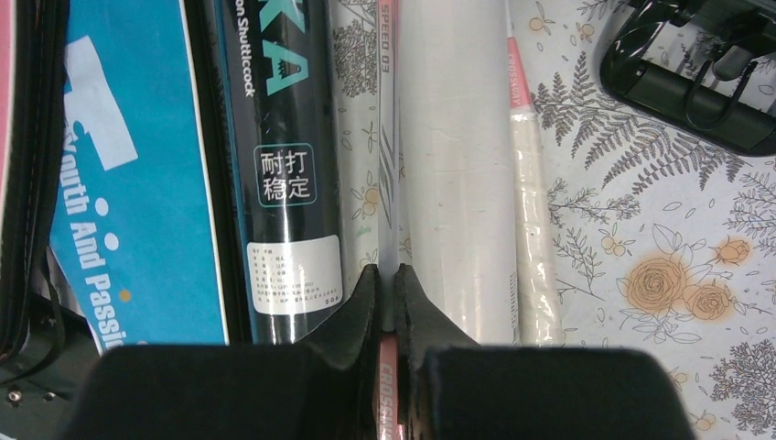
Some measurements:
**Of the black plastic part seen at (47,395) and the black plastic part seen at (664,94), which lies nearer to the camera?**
the black plastic part seen at (664,94)

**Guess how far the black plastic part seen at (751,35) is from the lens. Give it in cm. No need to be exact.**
22 cm

